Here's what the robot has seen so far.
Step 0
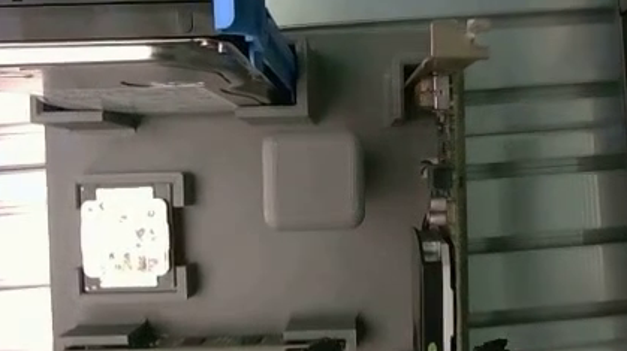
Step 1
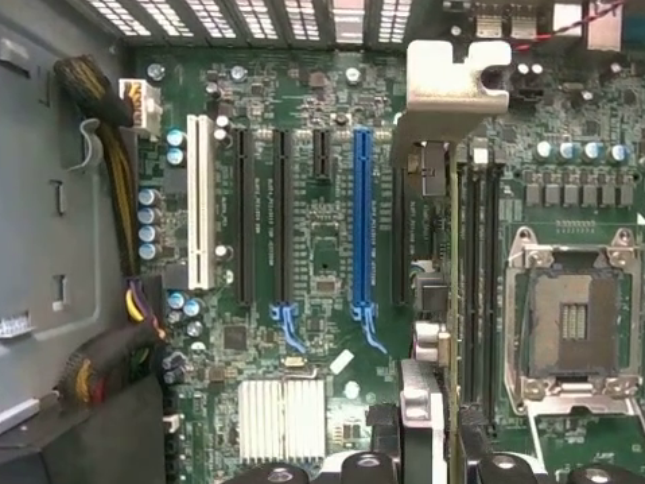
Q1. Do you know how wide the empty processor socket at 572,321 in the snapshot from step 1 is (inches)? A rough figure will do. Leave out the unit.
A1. 3

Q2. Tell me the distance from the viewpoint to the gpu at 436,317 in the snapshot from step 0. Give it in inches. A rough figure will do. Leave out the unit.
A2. 9

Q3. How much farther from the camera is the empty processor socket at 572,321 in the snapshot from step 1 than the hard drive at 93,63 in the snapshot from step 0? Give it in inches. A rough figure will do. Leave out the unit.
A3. 5

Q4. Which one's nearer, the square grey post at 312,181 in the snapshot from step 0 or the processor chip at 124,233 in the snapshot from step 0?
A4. square grey post

